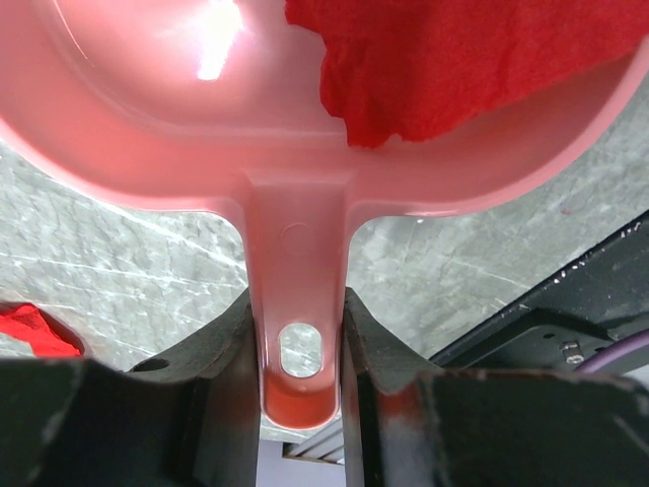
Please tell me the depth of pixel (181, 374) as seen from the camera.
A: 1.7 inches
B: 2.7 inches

B: 2.7 inches

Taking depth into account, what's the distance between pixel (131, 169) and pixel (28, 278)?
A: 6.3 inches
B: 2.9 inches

A: 6.3 inches

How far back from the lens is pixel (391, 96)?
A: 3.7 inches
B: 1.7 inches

A: 3.7 inches

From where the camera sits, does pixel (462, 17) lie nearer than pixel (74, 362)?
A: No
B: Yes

A: No

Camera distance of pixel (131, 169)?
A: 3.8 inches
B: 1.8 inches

A: 3.8 inches

